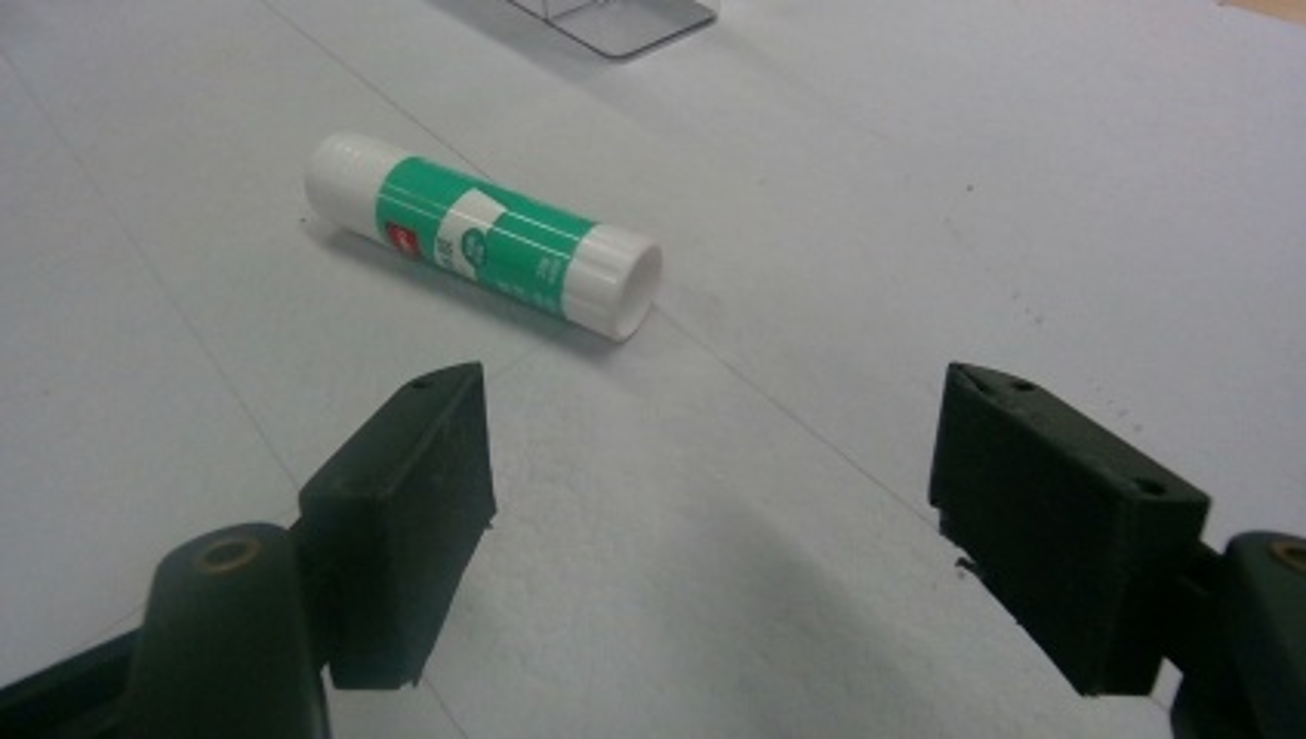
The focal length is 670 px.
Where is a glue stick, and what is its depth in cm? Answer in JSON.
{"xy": [565, 263], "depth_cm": 15.4}
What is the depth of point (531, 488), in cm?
14.5
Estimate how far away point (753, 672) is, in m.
0.123
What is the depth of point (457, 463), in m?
0.085
